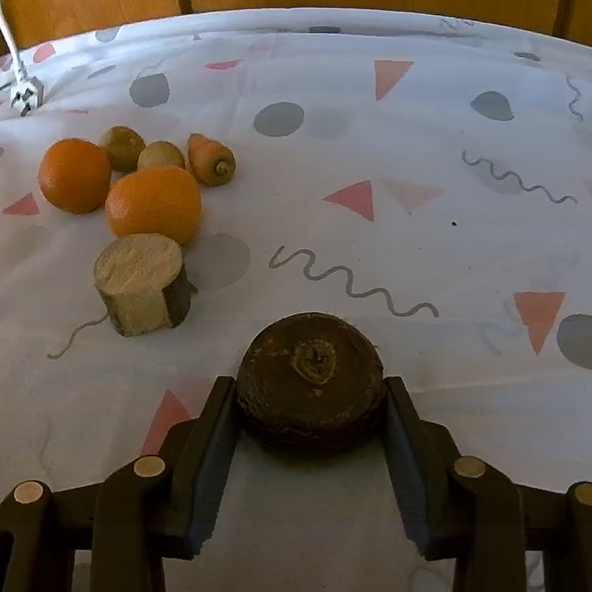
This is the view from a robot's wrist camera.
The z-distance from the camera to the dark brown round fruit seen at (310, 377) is one hundred seven millimetres.
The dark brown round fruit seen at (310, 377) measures thirty-nine millimetres across.
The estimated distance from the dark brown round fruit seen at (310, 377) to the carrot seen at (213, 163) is one hundred twenty-three millimetres.
